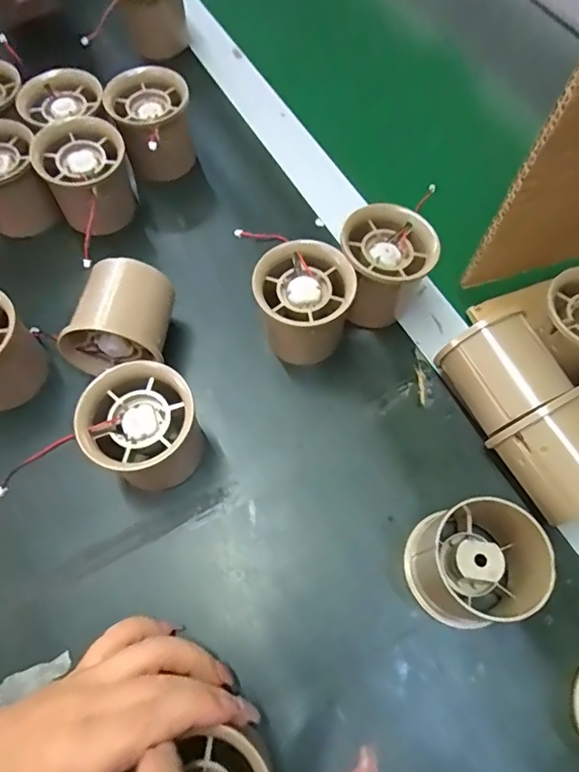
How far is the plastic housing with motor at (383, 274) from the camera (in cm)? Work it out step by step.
Edge pixels: (386, 203), (386, 327)
Actual span ≈ 7.6 cm
Span in pixels = 327 - 203 = 124 px
Focal length ≈ 500 px
Depth = focal length * actual span / span in pixels = 500 * 7.6 / 124 = 30.6 cm
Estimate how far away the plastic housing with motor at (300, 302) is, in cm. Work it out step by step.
Edge pixels: (302, 239), (302, 367)
Actual span ≈ 7.4 cm
Span in pixels = 367 - 239 = 128 px
Depth = focal length * actual span / span in pixels = 500 * 7.4 / 128 = 28.9 cm
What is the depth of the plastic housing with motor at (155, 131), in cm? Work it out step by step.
Edge pixels: (149, 65), (149, 181)
Actual span ≈ 8.2 cm
Span in pixels = 181 - 65 = 116 px
Depth = focal length * actual span / span in pixels = 500 * 8.2 / 116 = 35.3 cm
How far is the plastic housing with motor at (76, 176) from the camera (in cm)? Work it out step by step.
Edge pixels: (82, 116), (82, 234)
Actual span ≈ 7.8 cm
Span in pixels = 234 - 116 = 118 px
Depth = focal length * actual span / span in pixels = 500 * 7.8 / 118 = 33.1 cm
